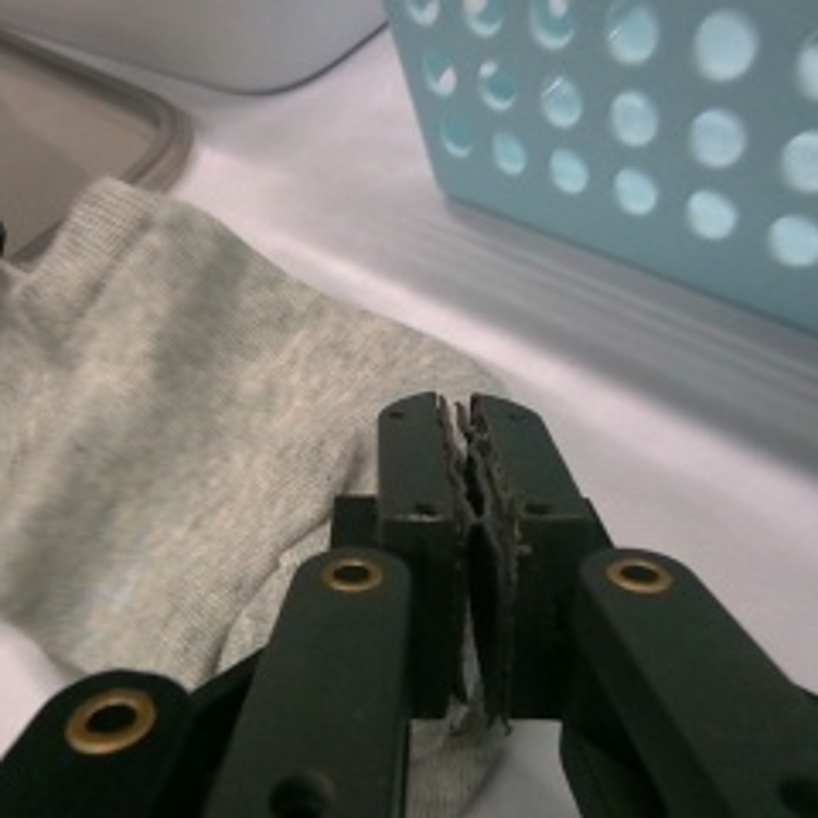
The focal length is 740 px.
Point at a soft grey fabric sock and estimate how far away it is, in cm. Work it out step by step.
Location: (127, 434)
Edge pixels: (48, 649), (271, 266)
Size in pixels = sqrt((271 - 48)^2 + (649 - 266)^2) = 443 px
Actual size: about 8.3 cm
Distance = focal length * actual size / size in pixels = 740 * 8.3 / 443 = 13.9 cm
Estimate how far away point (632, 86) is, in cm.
12.1
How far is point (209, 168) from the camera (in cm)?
22.2
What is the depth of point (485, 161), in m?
0.161
